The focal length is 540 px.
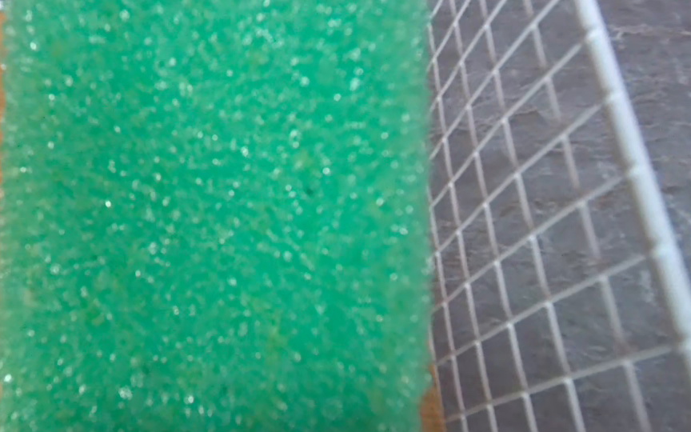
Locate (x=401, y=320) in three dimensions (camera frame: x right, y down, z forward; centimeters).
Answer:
(0.7, 1.4, 8.3)

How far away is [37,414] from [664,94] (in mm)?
245

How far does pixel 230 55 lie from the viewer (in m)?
0.078

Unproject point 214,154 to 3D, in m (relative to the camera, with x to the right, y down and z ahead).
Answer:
(-0.019, -0.008, 0.076)

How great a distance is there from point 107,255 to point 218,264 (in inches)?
0.62

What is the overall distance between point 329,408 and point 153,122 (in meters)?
0.046

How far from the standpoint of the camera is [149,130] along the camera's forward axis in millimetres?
73

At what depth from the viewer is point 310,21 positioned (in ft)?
0.267

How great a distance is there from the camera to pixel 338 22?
0.271 ft

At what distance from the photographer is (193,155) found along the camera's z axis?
0.246ft

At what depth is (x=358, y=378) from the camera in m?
0.080

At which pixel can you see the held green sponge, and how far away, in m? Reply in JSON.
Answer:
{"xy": [209, 209], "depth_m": 0.075}

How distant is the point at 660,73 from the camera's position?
0.814 ft

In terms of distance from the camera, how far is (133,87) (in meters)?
0.073

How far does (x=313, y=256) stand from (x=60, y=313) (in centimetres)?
3.7
